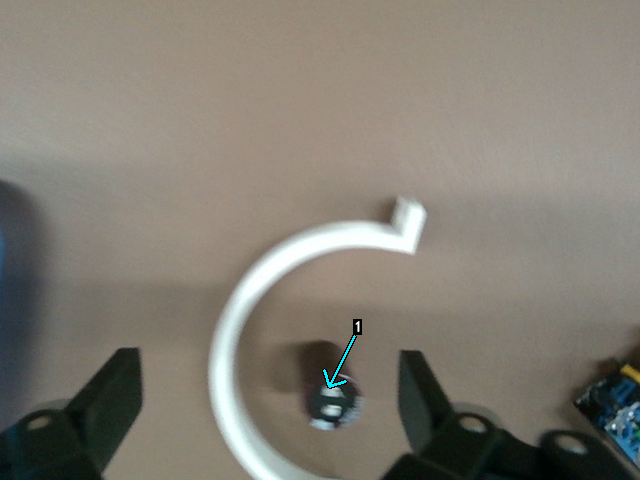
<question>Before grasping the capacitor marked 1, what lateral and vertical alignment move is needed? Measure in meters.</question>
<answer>0.025 m to the right, then 0.026 m down.</answer>
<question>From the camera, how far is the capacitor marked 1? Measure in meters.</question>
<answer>0.210 m.</answer>
